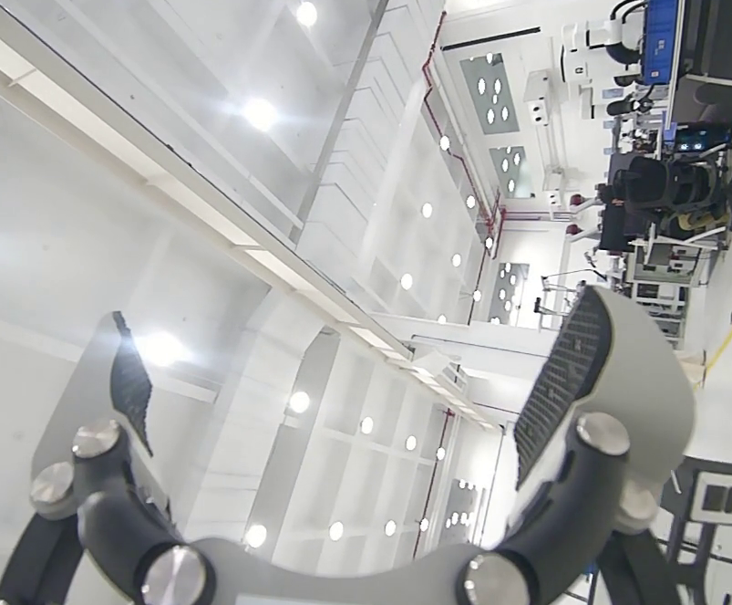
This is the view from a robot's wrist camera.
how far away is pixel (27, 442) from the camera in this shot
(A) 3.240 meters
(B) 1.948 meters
A

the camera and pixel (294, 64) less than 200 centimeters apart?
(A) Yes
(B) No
B

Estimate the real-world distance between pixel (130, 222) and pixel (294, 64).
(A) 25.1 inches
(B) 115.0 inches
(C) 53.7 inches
B

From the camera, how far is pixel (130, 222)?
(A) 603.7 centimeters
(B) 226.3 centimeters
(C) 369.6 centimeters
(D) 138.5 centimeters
C

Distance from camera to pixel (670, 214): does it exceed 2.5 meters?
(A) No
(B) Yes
B

